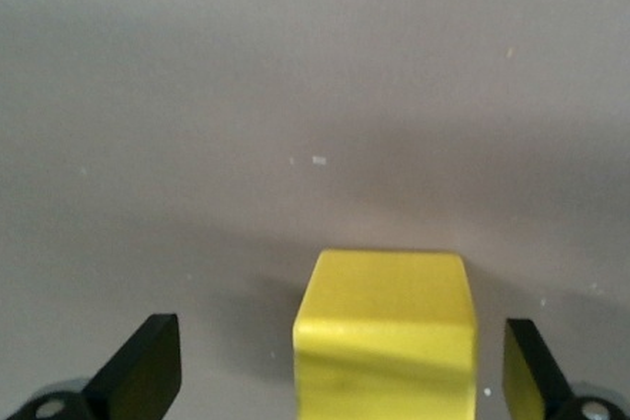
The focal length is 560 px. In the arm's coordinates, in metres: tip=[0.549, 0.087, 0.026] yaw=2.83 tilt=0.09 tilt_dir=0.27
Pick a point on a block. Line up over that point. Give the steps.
Block: pixel (385, 325)
Where the gripper would land: (347, 332)
Gap right in the image ~ 0.012 m
Gap up in the image ~ 0.010 m
Image right, in the arm's axes = (cos(yaw), sin(yaw)) = (cos(2.83), sin(2.83)) = (-0.952, 0.307)
Image up, in the arm's axes = (-sin(yaw), cos(yaw)) = (-0.307, -0.952)
Move = gap right * image right + gap up * image up = 0.012 * (-0.952, 0.307) + 0.010 * (-0.307, -0.952) = (-0.014, -0.006) m
Target = tip + move = (0.549, 0.087) + (-0.014, -0.006) = (0.535, 0.081) m
Length of the move = sqrt((-0.014)**2 + (-0.006)**2) = 0.015 m
Lined up already (within 0.02 m)? 0.015 < 0.02, so yes
